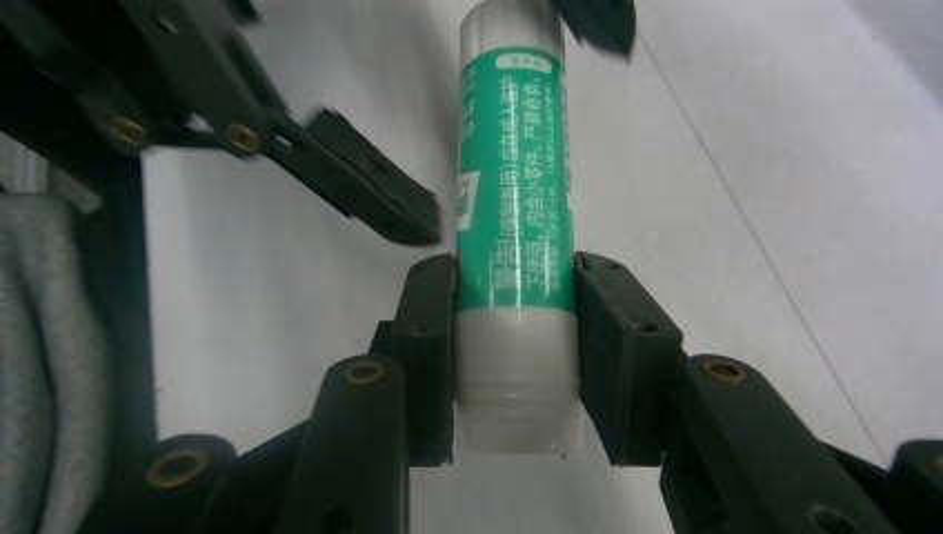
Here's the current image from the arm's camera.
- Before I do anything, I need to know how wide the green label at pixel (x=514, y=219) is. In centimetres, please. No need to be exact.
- About 2cm across.
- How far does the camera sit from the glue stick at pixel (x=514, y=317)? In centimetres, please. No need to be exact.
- Roughly 8cm from the viewpoint.
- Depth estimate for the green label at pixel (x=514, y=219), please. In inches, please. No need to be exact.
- About 3in from the camera.
